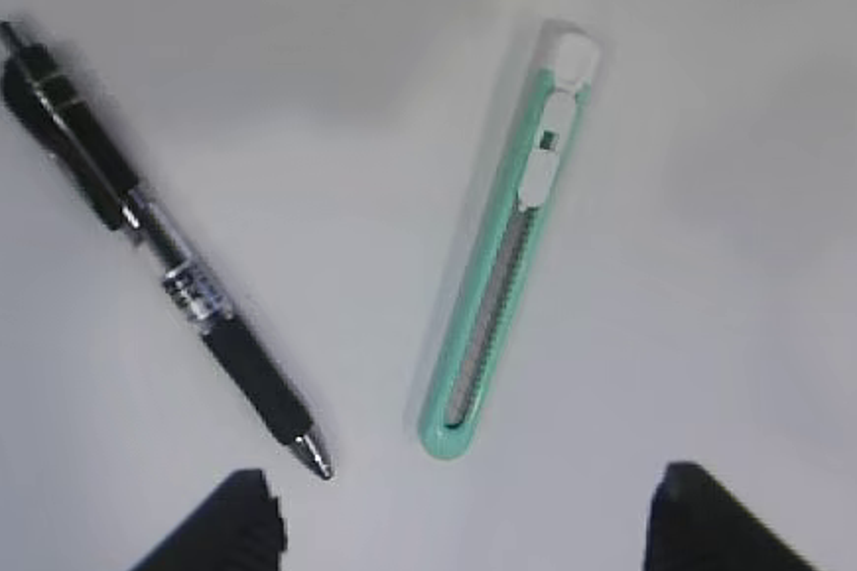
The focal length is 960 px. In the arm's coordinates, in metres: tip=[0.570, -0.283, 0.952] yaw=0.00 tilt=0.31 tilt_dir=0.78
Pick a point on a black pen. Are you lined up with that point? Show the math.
Black pen: at (38, 91)
Going straight down, the gripper lands at: (324, 264)
Offset right in the image ~ -0.070 m
Offset up in the image ~ 0.048 m
Image right, in the arm's axes = (cos(yaw), sin(yaw)) = (cos(0.00), sin(0.00)) = (1.000, 0.000)
Image up, in the arm's axes = (-sin(yaw), cos(yaw)) = (0.000, 1.000)
Move = offset right * image right + offset up * image up = -0.070 * (1.000, 0.000) + 0.048 * (0.000, 1.000) = (-0.070, 0.048) m
Goal = tip + move = (0.570, -0.283) + (-0.070, 0.048) = (0.500, -0.235) m
Distance to move = sqrt((-0.070)**2 + 0.048**2) = 0.085 m
Lined up (within 0.02 m)? 0.085 >= 0.02, so no
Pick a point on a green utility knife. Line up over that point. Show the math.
Green utility knife: at (568, 58)
Going straight down, the gripper lands at: (324, 264)
Offset right in the image ~ 0.070 m
Offset up in the image ~ 0.058 m
Image right, in the arm's axes = (cos(yaw), sin(yaw)) = (cos(0.00), sin(0.00)) = (1.000, 0.000)
Image up, in the arm's axes = (-sin(yaw), cos(yaw)) = (0.000, 1.000)
Move = offset right * image right + offset up * image up = 0.070 * (1.000, 0.000) + 0.058 * (0.000, 1.000) = (0.070, 0.058) m
Goal = tip + move = (0.570, -0.283) + (0.070, 0.058) = (0.640, -0.225) m
Distance to move = sqrt(0.070**2 + 0.058**2) = 0.091 m
Lined up to begin with (within 0.02 m)? 0.091 >= 0.02, so no
